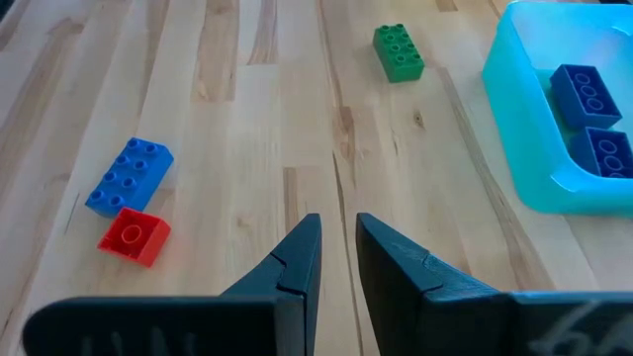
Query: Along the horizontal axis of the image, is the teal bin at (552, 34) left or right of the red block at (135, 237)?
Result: right
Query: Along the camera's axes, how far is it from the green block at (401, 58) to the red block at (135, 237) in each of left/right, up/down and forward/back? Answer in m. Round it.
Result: left 0.21 meters; down 0.16 meters; back 0.09 meters
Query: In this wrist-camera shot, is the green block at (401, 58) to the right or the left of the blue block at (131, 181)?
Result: right
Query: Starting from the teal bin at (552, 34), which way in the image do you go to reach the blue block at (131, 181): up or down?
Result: down
